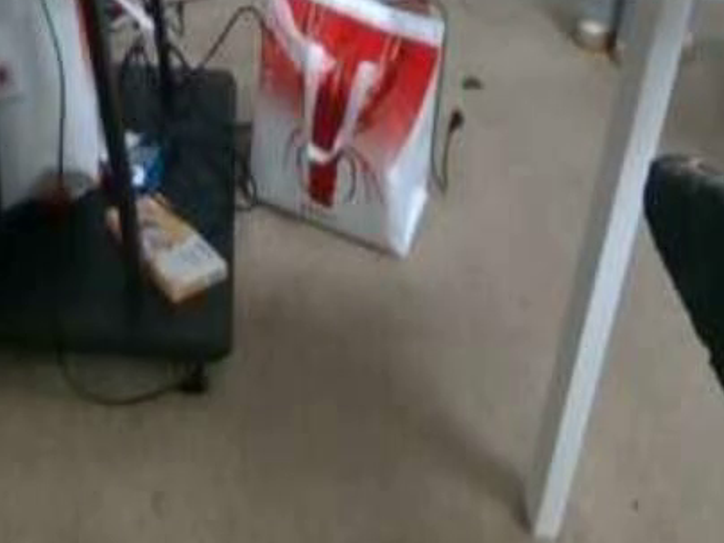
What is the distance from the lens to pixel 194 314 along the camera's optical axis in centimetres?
116.4

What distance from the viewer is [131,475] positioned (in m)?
1.053

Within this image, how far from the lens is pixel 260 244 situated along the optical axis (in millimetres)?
1441

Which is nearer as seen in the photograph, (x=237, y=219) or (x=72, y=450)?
(x=72, y=450)

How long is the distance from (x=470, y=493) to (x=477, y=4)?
59.29 inches

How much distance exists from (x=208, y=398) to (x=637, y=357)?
0.630 m

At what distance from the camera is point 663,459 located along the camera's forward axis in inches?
47.94

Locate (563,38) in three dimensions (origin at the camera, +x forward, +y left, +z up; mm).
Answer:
(2322, -510, 454)

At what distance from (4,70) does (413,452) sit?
2.132 ft

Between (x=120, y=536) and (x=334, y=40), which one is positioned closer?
(x=120, y=536)

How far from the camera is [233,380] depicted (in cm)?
120.3

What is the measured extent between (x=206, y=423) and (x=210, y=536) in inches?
5.76

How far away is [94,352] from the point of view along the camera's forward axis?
3.649ft

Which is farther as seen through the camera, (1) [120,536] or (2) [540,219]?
(2) [540,219]

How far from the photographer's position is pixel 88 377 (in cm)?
115.4

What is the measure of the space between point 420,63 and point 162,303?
490mm

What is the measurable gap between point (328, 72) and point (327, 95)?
2.8 cm

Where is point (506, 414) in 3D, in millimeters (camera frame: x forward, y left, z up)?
(1247, -187, -142)

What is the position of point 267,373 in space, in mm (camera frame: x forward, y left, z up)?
(1227, 135, -107)

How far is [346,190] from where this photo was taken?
1446 mm

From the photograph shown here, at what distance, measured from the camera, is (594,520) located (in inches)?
44.50
